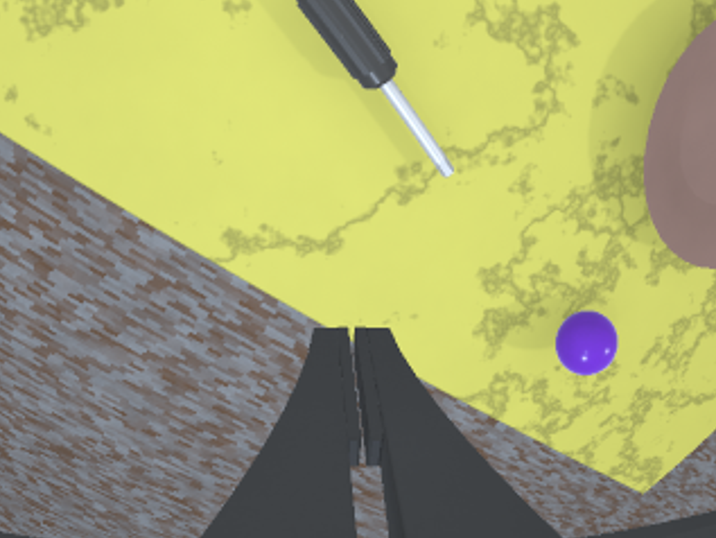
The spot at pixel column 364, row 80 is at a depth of 12 in.
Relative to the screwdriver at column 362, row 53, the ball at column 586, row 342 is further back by 4 in.
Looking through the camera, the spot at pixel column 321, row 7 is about 11 in away.
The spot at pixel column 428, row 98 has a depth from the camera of 13 in.
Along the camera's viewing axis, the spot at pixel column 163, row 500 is 53 in out.
